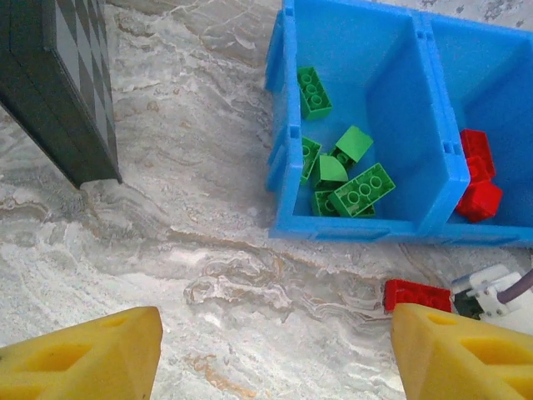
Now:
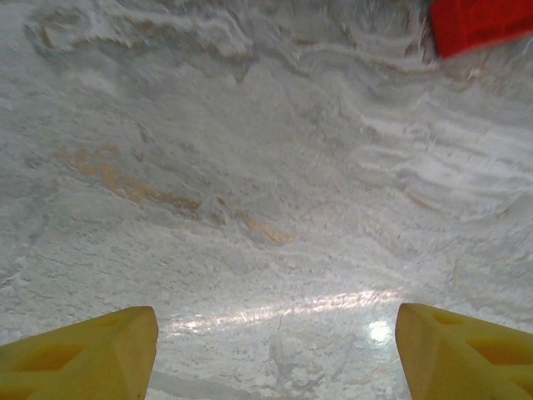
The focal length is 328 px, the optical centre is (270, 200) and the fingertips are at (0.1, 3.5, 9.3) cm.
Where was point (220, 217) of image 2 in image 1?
out of view
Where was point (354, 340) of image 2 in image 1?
out of view
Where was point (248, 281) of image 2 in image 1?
out of view
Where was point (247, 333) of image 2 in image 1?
out of view
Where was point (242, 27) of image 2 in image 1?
[286, 293]
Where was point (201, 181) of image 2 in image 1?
[257, 379]
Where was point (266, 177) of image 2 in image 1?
[293, 380]
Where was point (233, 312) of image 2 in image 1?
out of view
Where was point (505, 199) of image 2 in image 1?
out of view
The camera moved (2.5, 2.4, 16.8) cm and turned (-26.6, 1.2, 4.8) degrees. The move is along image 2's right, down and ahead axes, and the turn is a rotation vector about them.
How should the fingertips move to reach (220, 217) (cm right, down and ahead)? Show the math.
In image 1: out of view, so can't triangulate
Estimated depth: about 17.3 cm
Right of the camera = (x - centre x) * depth / focal length = (220 - 270) * 17.3 / 328 = -2.6 cm
Down from the camera = (y - centre y) * depth / focal length = (217 - 200) * 17.3 / 328 = 0.9 cm
Offset = (right, down, depth) - fingertips = (-2.6, 0.9, 17.3) - (0.1, 3.5, 9.3) = (-2.7, -2.6, 8.0) cm
Between the fingers? no
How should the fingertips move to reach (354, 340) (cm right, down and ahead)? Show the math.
In image 1: out of view, so can't triangulate
Estimated depth: about 19.5 cm
Right of the camera = (x - centre x) * depth / focal length = (354 - 270) * 19.5 / 328 = 5.0 cm
Down from the camera = (y - centre y) * depth / focal length = (340 - 200) * 19.5 / 328 = 8.3 cm
Offset = (right, down, depth) - fingertips = (5.0, 8.3, 19.5) - (0.1, 3.5, 9.3) = (4.9, 4.8, 10.2) cm
Between the fingers? no
